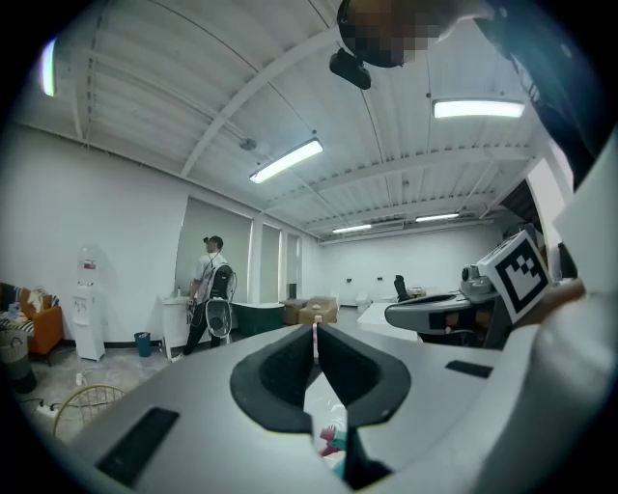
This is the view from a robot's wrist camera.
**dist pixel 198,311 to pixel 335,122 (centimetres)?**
The distance is about 272.3cm.

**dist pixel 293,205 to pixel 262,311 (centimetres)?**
The distance is about 241.8cm.

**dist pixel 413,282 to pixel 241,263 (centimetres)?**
The distance is about 460.6cm.

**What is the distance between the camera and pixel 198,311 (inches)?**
That's 54.5in.

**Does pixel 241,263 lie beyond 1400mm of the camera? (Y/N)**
Y

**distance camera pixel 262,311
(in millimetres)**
Around 2385mm.

